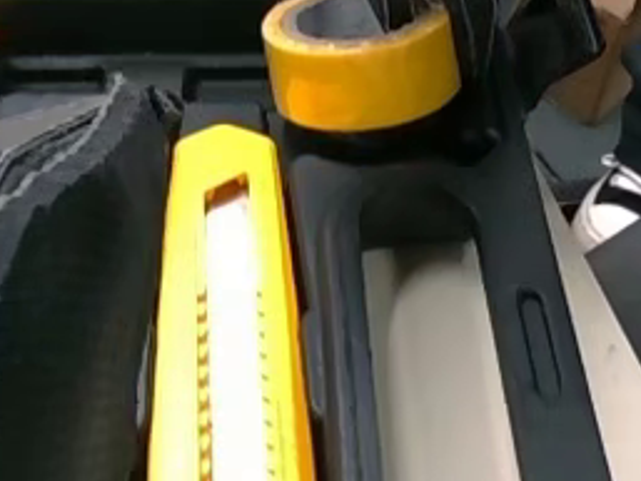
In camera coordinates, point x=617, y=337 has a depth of 0.24 meters.
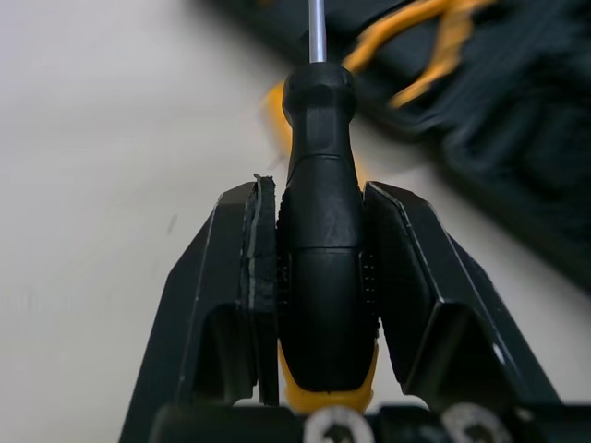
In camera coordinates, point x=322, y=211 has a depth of 0.08 meters.
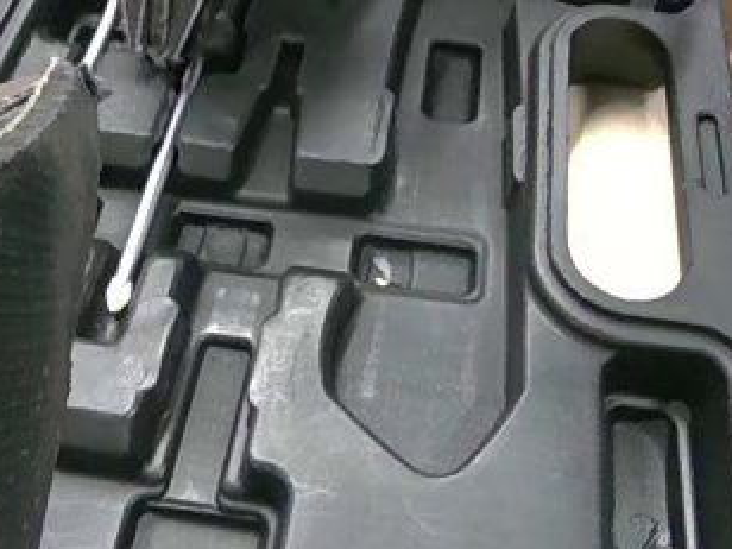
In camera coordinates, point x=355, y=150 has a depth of 0.21 meters.
